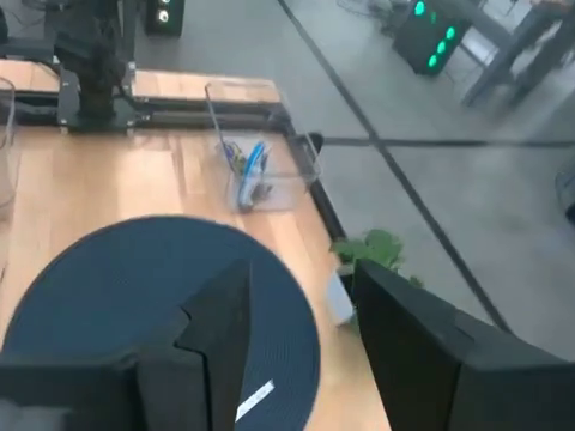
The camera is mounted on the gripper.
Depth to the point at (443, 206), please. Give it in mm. 2234 millimetres, roughly.
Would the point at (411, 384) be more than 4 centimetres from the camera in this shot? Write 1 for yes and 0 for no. 1
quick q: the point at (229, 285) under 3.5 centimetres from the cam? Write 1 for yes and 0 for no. 0
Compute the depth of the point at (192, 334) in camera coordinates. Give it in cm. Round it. It's roughly 6 centimetres from the lens.
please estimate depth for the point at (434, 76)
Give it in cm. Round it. Depth: 338 centimetres.
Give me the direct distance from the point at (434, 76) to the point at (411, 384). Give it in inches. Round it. The distance is about 147 inches.
